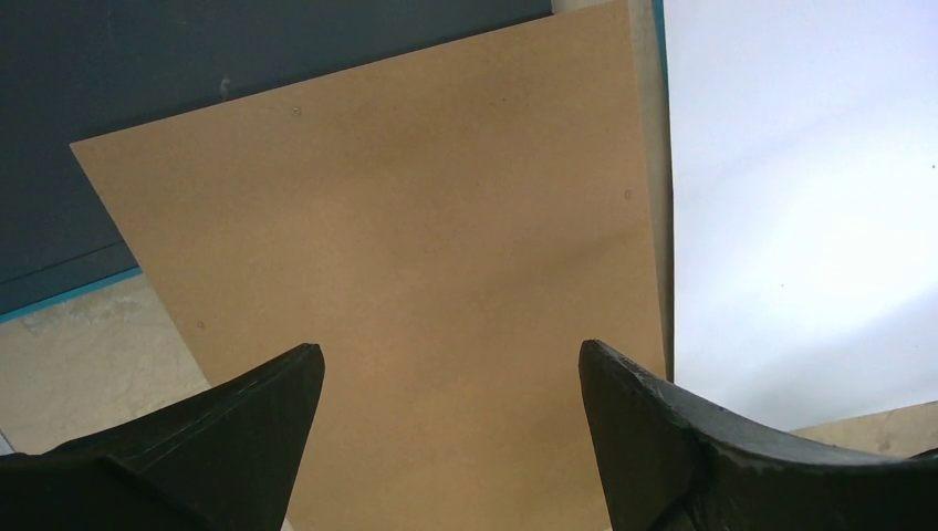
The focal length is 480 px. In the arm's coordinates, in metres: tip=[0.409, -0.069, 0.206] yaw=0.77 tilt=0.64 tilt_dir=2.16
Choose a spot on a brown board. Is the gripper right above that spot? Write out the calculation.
Brown board: pixel (385, 212)
Where the gripper would land: (430, 260)
Gap right in the picture: about -0.027 m
Gap up in the picture: about 0.030 m
Picture right, in the arm's axes = (cos(yaw), sin(yaw)) = (cos(0.77), sin(0.77)) = (0.718, 0.696)
Picture up, in the arm's axes = (-sin(yaw), cos(yaw)) = (-0.696, 0.718)
Move = gap right * picture right + gap up * picture up = -0.027 * (0.718, 0.696) + 0.030 * (-0.696, 0.718) = (-0.040, 0.003) m
New position = tip + move = (0.409, -0.069) + (-0.040, 0.003) = (0.369, -0.066) m
Distance to move = sqrt((-0.040)^2 + 0.003^2) = 0.040 m
Lined up (within 0.02 m)? 0.040 >= 0.02, so no
